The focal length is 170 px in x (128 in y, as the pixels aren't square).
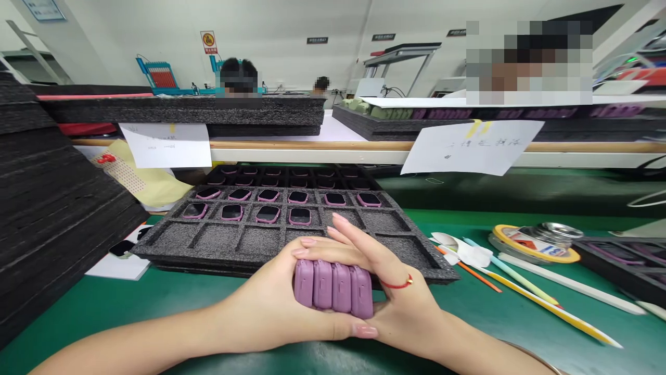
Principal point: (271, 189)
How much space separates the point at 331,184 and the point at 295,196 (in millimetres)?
108

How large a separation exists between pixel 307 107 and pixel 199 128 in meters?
0.178

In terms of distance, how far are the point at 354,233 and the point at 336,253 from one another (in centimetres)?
3.6

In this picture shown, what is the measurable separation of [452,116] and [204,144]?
0.391 m

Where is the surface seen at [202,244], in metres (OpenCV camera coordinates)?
(-0.107, 0.113, 0.259)

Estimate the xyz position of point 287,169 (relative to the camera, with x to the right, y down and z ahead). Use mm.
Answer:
(45, -79, 483)

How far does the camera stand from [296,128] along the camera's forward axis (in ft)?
0.958

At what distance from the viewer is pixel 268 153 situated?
0.285 m

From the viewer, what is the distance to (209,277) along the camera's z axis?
29.1 cm

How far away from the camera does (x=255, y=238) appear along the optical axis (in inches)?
10.52

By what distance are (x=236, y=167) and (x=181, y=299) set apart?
15.62 inches

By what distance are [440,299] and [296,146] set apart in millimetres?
392

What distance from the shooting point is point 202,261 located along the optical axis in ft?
0.777

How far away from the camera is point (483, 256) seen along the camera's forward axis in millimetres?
315

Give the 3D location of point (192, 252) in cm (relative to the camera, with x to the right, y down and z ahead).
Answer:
(-11.0, 11.6, 23.1)

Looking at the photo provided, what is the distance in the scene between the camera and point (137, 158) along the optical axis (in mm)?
297

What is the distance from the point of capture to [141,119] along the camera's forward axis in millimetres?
250

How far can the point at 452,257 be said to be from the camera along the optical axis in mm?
306
